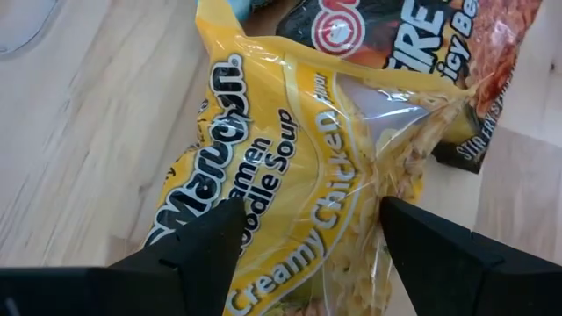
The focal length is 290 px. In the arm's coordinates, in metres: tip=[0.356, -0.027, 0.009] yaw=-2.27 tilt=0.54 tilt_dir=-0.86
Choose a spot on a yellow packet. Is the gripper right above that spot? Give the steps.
Yellow packet: pixel (262, 175)
Spot straight below the gripper: (309, 209)
Gap right in the image ≈ -0.018 m
Gap up in the image ≈ 0.011 m
Image right, in the arm's axes = (cos(yaw), sin(yaw)) = (cos(-2.27), sin(-2.27)) = (-0.644, -0.765)
Image up, in the arm's axes = (-sin(yaw), cos(yaw)) = (0.765, -0.644)
Move = gap right × image right + gap up × image up = -0.018 × (-0.644, -0.765) + 0.011 × (0.765, -0.644) = (0.020, 0.007) m
Target = tip + move = (0.356, -0.027) + (0.020, 0.007) = (0.376, -0.020) m
Distance to move = √(0.020² + 0.007²) = 0.021 m
Lined up (within 0.02 m)? 0.021 ≥ 0.02, so no
